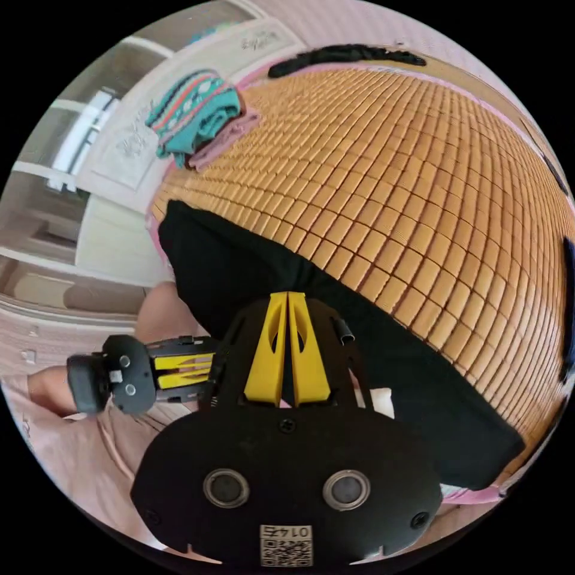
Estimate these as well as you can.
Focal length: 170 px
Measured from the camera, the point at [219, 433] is 4.0 centimetres away.
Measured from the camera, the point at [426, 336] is 14.6 centimetres away.
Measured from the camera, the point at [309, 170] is 23.5 centimetres away.
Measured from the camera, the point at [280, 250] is 23.0 centimetres away.
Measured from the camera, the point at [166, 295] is 38.3 centimetres away.
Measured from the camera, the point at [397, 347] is 15.9 centimetres away.
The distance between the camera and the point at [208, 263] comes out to 30.3 centimetres.
